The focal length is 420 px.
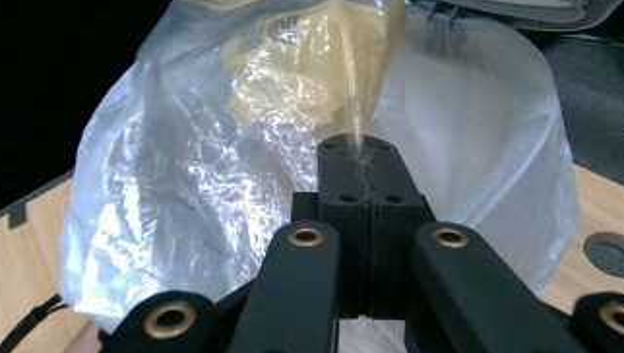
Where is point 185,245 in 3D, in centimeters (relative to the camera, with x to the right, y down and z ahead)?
(-4.8, 2.6, 16.0)

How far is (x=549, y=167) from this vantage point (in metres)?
0.172

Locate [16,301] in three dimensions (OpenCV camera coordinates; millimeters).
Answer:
(-316, 133, 459)

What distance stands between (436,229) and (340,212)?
0.018 m

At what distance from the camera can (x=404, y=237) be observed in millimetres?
82

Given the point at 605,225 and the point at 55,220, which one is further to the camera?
the point at 55,220

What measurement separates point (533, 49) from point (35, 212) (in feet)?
1.961

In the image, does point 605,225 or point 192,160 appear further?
point 605,225

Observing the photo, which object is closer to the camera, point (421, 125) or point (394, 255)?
point (394, 255)

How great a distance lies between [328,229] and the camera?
7.6 cm

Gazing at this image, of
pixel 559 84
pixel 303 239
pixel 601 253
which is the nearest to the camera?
pixel 303 239

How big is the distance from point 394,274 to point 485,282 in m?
0.023

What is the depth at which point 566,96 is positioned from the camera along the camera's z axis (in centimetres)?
145.5

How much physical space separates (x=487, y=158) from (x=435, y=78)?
0.057m

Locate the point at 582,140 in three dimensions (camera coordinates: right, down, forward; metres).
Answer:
(0.857, -0.114, 1.311)

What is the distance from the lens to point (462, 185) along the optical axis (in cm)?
27.0

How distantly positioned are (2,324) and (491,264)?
53.1cm

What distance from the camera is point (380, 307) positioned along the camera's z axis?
8.5cm

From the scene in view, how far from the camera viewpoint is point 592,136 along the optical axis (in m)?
1.311

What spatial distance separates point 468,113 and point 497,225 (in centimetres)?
11.7

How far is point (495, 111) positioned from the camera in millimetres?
227

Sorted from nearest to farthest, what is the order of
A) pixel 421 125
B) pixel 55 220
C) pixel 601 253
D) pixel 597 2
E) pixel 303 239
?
pixel 303 239, pixel 597 2, pixel 421 125, pixel 601 253, pixel 55 220

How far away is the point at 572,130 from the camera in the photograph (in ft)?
4.407
